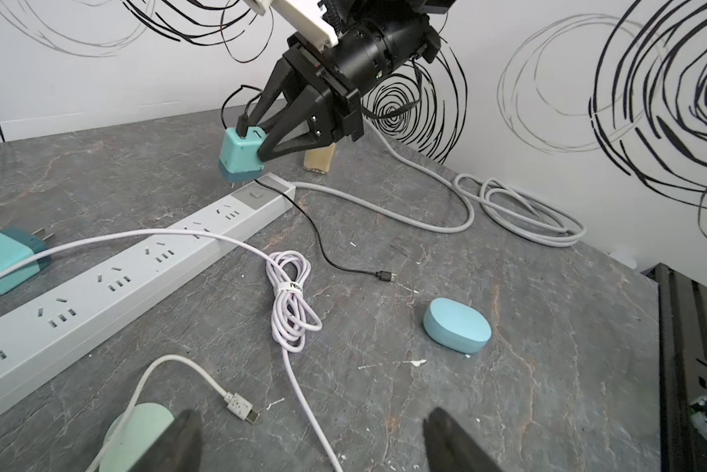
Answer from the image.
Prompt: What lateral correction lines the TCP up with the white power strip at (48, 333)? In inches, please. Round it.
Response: Left: 7 inches

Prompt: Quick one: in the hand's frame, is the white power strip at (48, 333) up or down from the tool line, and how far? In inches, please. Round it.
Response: Down: 3 inches

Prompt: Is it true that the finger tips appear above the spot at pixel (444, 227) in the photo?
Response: No

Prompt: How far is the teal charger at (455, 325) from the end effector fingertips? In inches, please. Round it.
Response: About 10 inches

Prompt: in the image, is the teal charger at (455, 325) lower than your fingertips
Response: No

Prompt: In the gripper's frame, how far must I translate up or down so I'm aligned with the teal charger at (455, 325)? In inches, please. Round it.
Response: Down: 5 inches

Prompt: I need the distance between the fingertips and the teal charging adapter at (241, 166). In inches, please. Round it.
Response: About 10 inches

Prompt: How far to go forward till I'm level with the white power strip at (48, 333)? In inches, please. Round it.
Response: About 4 inches

